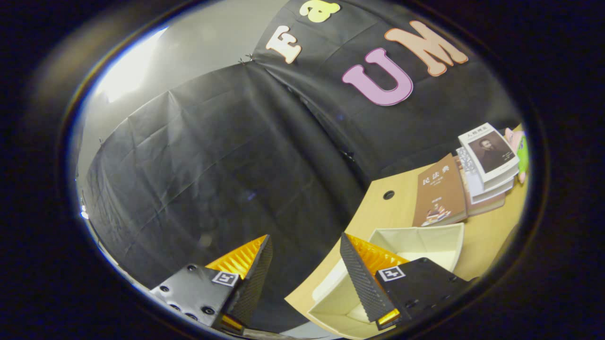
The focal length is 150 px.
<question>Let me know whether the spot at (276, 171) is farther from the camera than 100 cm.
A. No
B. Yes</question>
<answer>A</answer>
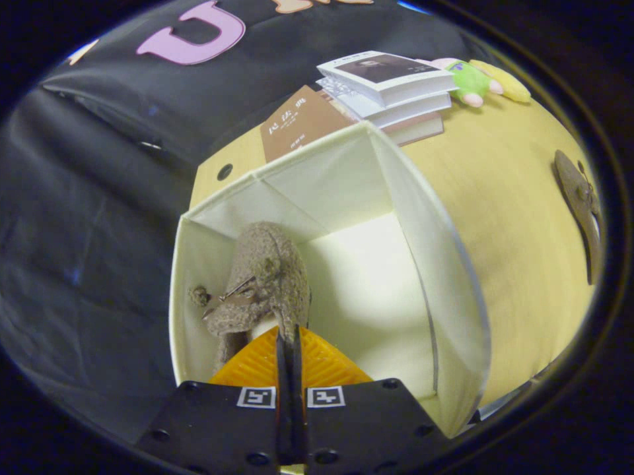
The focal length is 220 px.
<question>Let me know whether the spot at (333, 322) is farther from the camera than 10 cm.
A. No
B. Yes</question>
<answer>B</answer>
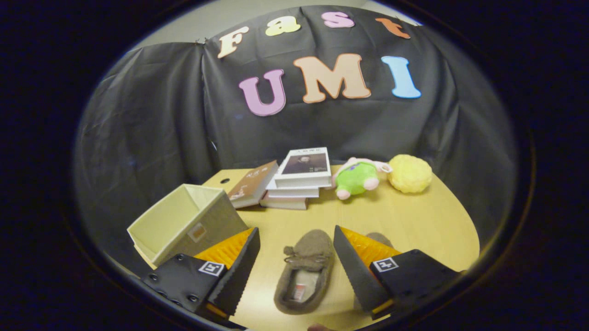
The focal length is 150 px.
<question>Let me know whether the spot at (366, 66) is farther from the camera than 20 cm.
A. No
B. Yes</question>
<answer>B</answer>
